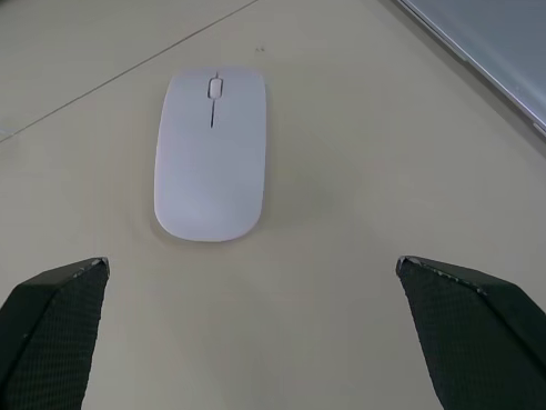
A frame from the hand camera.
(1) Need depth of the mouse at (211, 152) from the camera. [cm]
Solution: About 24.9 centimeters
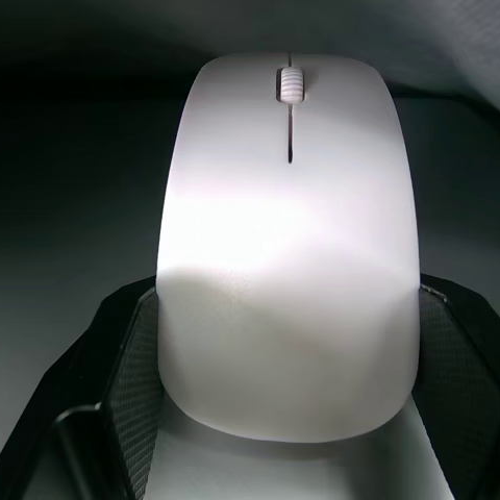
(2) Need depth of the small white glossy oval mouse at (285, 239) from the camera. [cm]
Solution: About 7.6 centimeters
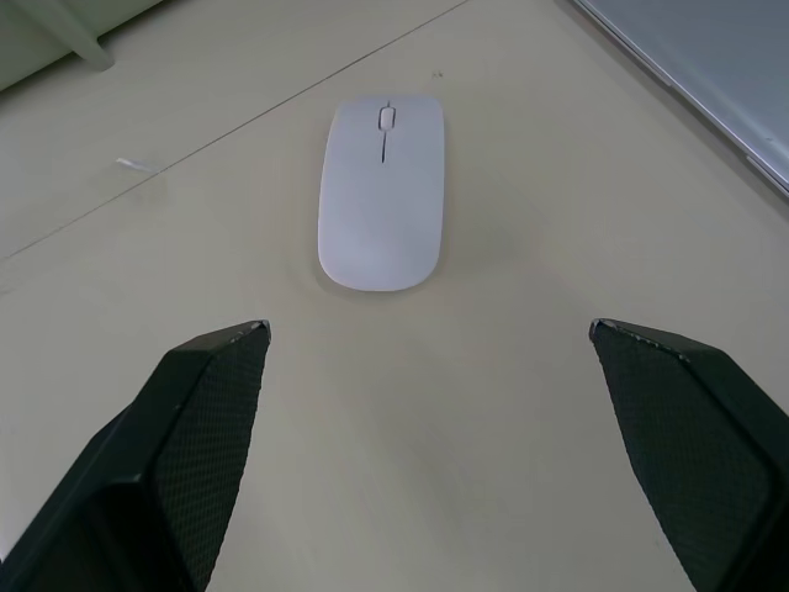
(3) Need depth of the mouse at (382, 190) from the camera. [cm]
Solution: About 25.9 centimeters
